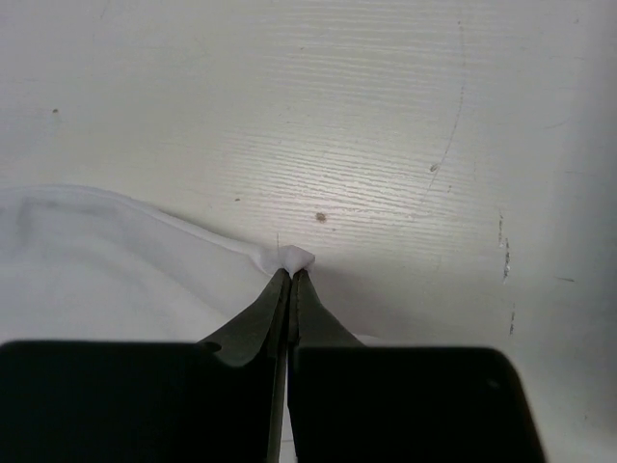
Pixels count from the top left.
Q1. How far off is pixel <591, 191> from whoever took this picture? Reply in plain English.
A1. That's 0.208 m.

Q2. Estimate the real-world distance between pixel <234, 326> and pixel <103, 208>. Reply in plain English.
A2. It comes to 0.214 m.

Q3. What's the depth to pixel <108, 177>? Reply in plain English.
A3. Pixel <108, 177> sits about 0.258 m away.

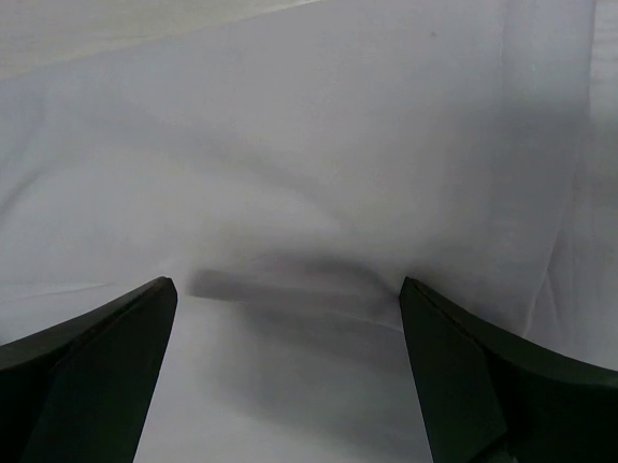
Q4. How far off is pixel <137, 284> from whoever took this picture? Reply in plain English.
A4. That's 0.198 m.

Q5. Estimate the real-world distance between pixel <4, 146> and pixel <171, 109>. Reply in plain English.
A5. It comes to 0.102 m.

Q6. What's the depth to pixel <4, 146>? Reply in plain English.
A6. Pixel <4, 146> sits about 0.204 m away.

